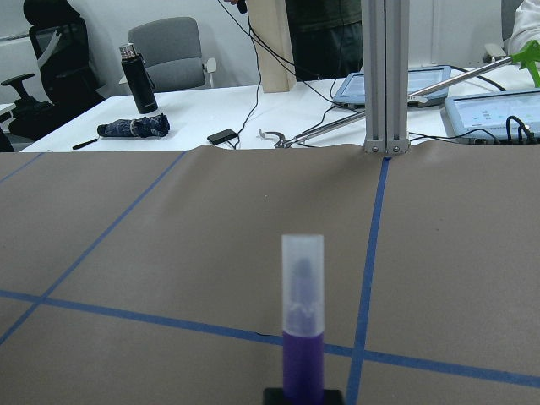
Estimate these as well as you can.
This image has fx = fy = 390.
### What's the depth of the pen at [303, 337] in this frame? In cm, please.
13.9 cm

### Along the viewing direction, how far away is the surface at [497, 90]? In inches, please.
38.7 in

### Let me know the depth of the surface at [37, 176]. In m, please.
0.833 m

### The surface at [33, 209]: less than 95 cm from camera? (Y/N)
Y

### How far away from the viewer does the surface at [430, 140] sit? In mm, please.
644 mm

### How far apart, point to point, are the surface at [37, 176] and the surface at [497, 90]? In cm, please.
110.7 cm

